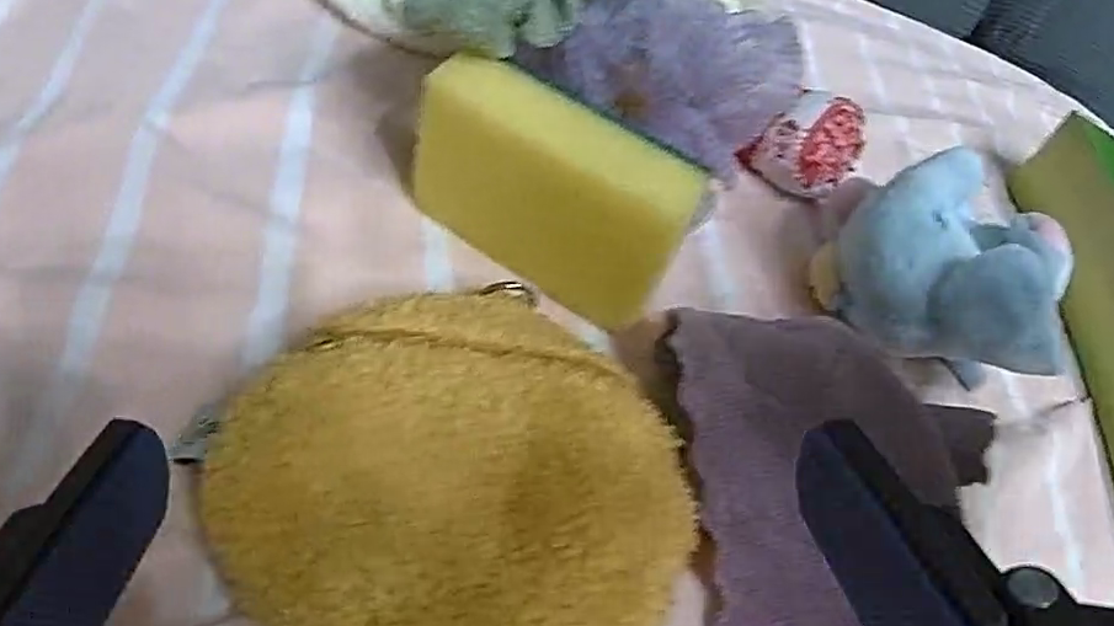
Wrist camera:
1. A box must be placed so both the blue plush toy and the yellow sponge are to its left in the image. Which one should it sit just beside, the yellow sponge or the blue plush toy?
The blue plush toy
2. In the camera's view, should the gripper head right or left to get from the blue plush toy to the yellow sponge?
Left
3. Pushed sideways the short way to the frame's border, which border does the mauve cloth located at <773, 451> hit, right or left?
Right
